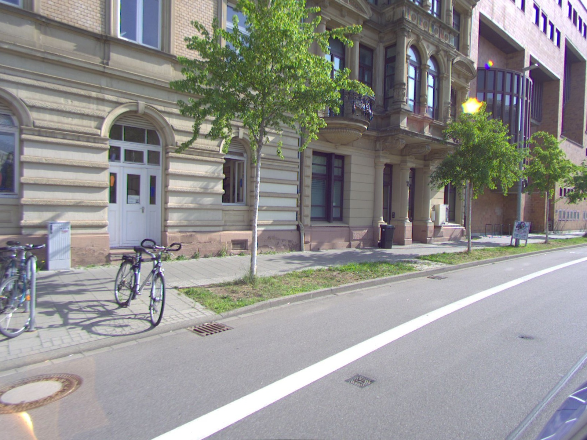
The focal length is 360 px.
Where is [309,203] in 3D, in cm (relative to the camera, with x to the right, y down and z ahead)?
(57, -56, 1279)

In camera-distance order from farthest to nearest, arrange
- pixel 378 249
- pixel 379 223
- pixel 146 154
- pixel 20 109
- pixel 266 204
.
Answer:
pixel 379 223 > pixel 378 249 > pixel 266 204 > pixel 146 154 > pixel 20 109

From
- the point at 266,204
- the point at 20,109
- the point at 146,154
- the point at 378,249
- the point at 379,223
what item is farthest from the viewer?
the point at 379,223

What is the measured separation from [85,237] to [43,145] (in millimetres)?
2129

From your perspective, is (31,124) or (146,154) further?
(146,154)

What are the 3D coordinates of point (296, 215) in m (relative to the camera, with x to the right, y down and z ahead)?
(0.12, -0.16, 12.67)

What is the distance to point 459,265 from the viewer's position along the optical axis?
37.5ft

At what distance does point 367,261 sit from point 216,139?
552 cm

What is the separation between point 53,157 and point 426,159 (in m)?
15.0

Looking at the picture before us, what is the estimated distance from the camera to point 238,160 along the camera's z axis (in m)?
12.0

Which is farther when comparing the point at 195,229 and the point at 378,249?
the point at 378,249

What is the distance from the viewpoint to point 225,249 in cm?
1073

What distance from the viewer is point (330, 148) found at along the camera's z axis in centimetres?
1337

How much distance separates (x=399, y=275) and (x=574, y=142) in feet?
116

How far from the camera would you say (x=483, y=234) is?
24183mm

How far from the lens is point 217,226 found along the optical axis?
35.1 ft

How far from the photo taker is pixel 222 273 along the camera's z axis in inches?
332

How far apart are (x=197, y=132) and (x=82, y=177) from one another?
287cm

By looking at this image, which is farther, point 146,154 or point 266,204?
point 266,204

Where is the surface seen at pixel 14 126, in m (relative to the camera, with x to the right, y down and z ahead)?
(-6.11, -1.97, 7.85)

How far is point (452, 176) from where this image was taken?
13608mm

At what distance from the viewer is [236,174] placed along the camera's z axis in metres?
12.1

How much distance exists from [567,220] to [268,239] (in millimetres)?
33859
